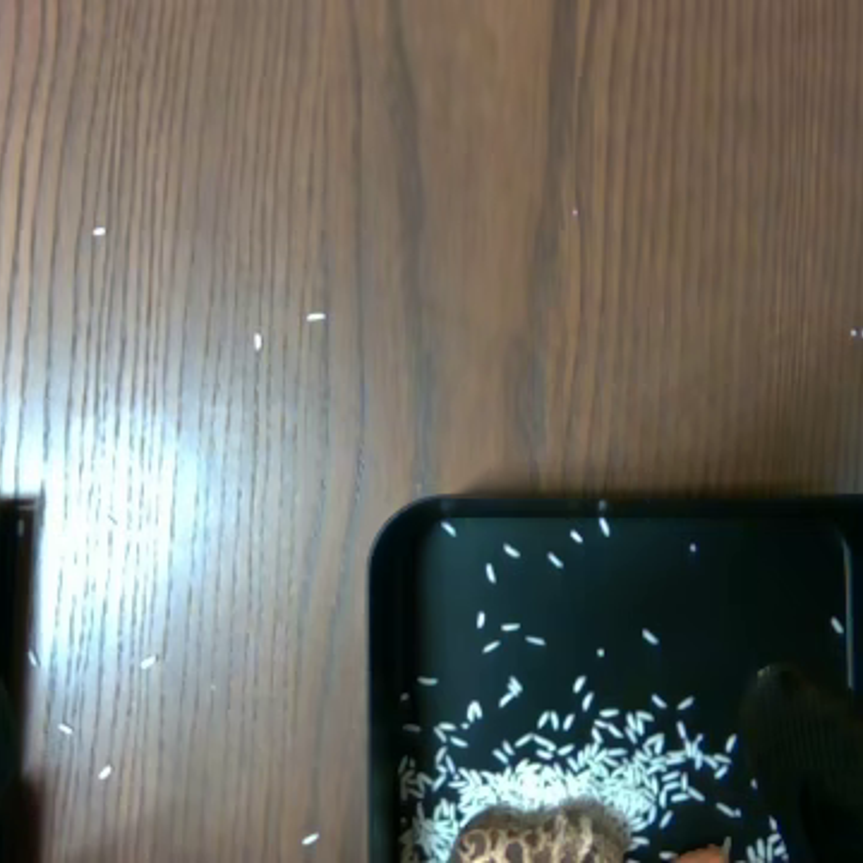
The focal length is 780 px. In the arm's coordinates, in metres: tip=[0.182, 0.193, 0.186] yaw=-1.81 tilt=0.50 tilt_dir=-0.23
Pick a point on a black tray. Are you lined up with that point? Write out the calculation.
Black tray: pixel (801, 583)
Where the gripper would land: (378, 556)
Gap right in the picture ≈ 0.156 m
Gap up in the picture ≈ -0.012 m
Picture right, in the arm's axes = (cos(yaw), sin(yaw)) = (cos(-1.81), sin(-1.81)) = (-0.237, -0.972)
Picture up, in the arm's axes = (-sin(yaw), cos(yaw)) = (0.972, -0.237)
Move = gap right × picture right + gap up × picture up = 0.156 × (-0.237, -0.972) + (-0.012) × (0.972, -0.237) = (-0.049, -0.149) m
Target = tip + move = (0.182, 0.193) + (-0.049, -0.149) = (0.133, 0.044) m
Distance to move = √((-0.049)² + (-0.149)²) = 0.157 m
Lined up (within 0.02 m)? 0.157 ≥ 0.02, so no
